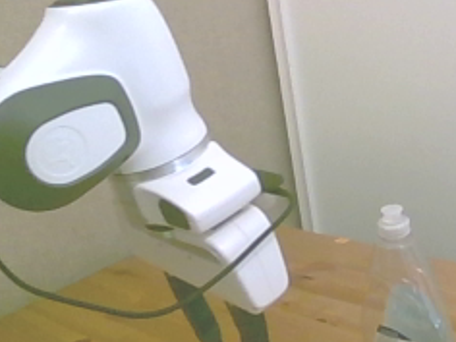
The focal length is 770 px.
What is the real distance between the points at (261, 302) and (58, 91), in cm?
21.5
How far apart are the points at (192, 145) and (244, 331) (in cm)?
16.3
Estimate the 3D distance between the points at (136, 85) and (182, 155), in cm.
6.6
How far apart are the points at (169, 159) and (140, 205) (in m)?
0.045
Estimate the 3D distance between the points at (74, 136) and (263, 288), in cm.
18.1
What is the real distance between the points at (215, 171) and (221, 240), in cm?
5.6
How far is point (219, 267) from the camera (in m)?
0.593
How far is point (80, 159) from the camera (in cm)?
51.3
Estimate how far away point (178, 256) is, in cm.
64.1
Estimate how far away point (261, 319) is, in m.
0.642
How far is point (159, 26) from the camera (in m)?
0.565
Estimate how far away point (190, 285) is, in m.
0.698
